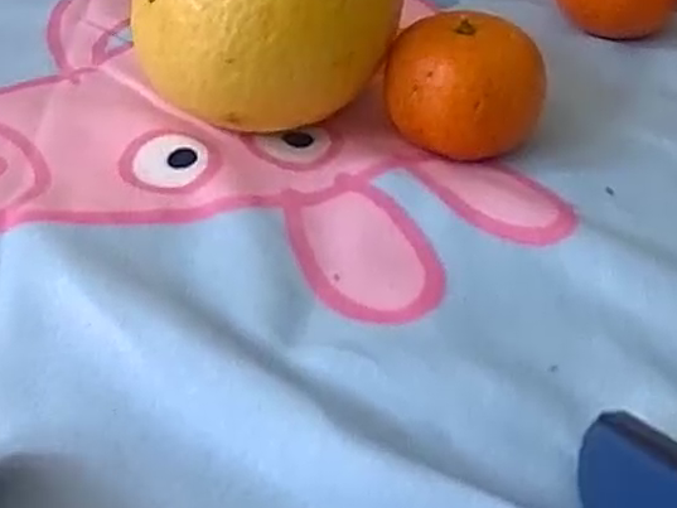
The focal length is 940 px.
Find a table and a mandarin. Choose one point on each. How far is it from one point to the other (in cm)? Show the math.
Table: pixel (149, 351), depth ≈ 16.5 cm
Mandarin: pixel (464, 86), depth ≈ 19.8 cm
Gap in the image plane ≈ 8.1 cm
Depth gap = 19.8 - 16.5 = 3.3 cm
Total distance = √(gap in the image plane² + depth gap²) = √(8.1² + 3.3²) = 8.7 cm
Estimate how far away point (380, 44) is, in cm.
20.3
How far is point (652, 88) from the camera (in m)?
0.238
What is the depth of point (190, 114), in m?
0.212
